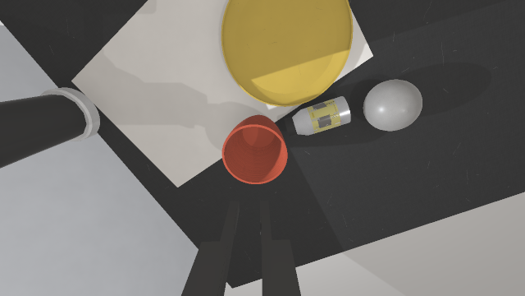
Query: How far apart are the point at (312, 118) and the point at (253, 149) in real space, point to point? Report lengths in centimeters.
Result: Roughly 11.5 cm.
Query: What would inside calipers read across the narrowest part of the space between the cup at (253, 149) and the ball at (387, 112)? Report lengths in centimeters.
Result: Roughly 12.8 cm.
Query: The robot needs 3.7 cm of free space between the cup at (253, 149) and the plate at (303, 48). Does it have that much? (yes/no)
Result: No.
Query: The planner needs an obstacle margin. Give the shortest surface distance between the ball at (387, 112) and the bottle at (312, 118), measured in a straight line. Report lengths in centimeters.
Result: Roughly 2.3 cm.
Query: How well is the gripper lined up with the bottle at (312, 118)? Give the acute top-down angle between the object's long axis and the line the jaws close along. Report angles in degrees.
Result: Roughly 19 degrees.
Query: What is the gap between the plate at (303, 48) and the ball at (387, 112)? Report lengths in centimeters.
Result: Roughly 5.1 cm.
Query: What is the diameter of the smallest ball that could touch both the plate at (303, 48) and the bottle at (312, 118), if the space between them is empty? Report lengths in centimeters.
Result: Roughly 0.8 cm.
